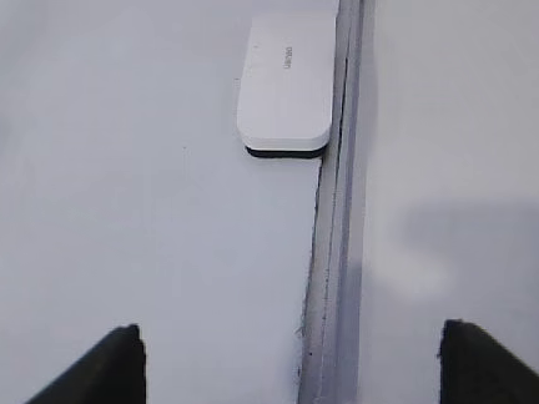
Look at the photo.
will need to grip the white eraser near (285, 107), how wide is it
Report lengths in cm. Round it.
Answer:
Approximately 6 centimetres
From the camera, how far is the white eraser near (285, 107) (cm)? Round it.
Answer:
Approximately 39 centimetres
